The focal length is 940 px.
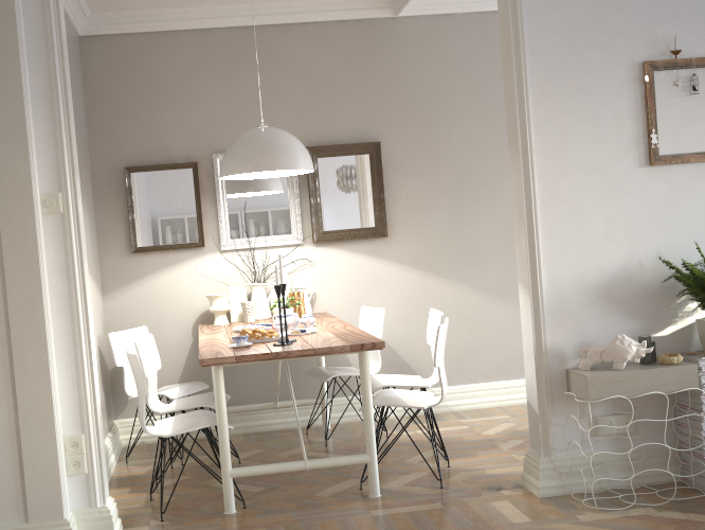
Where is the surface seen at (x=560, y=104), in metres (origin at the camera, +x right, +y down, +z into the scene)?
(0.93, -0.72, 4.28)

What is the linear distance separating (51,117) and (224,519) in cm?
195

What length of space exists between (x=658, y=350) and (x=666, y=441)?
422mm

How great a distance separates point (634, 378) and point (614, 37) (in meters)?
1.53

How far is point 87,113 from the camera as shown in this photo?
6.00 meters

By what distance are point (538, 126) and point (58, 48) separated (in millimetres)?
2121

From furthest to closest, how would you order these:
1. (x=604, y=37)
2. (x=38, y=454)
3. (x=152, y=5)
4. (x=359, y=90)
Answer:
(x=359, y=90) → (x=152, y=5) → (x=604, y=37) → (x=38, y=454)

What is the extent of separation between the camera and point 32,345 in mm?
3787

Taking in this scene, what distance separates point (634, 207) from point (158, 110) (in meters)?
3.16

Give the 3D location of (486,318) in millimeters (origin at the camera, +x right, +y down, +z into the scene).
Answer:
(909, 365, 6457)

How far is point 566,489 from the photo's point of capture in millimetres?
4275

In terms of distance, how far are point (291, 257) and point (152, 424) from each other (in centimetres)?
142

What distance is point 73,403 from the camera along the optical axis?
3953mm

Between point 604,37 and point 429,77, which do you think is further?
point 429,77

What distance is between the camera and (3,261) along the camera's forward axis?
376 centimetres

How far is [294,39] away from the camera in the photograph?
6.21 metres

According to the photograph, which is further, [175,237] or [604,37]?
[175,237]

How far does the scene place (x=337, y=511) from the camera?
4.26 m

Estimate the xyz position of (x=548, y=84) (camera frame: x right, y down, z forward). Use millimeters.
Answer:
(875, -806, 4271)

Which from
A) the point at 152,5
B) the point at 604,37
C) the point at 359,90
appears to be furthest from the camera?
the point at 359,90

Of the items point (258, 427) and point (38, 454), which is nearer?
point (38, 454)

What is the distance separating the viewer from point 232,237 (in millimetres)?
6158

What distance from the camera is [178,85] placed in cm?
609
